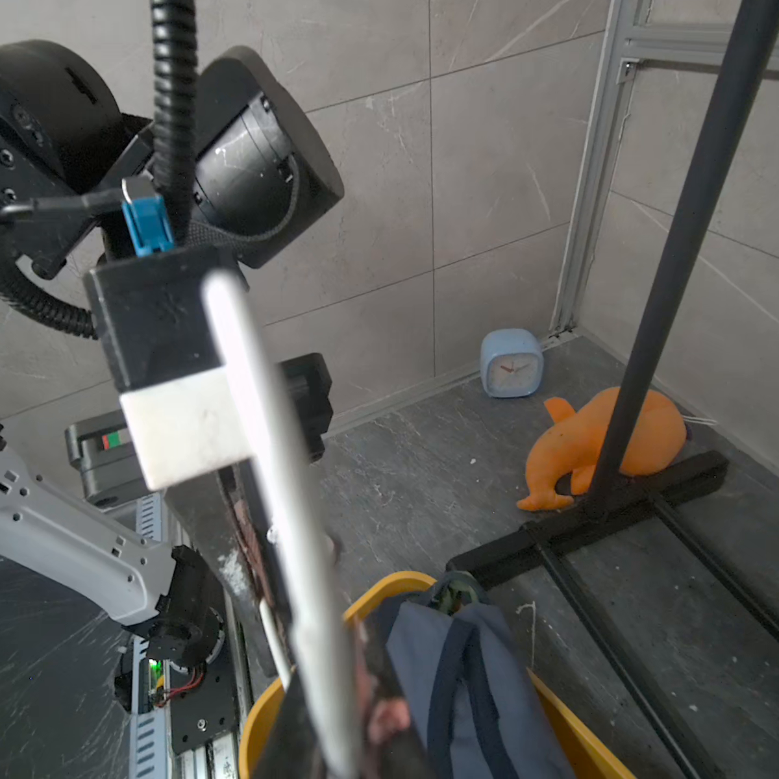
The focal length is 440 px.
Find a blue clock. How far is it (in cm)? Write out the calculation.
Location: (511, 358)
Endpoints: (509, 329), (513, 397)
Apparent span = sqrt((513 - 509)**2 + (397 - 329)**2) = 68 px
True span ~ 10.3 cm
Distance from the camera = focal length * true span / apparent span = 440 * 10.3 / 68 = 66.6 cm
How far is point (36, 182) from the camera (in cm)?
16.5
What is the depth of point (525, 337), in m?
0.68
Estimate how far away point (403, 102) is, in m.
0.56
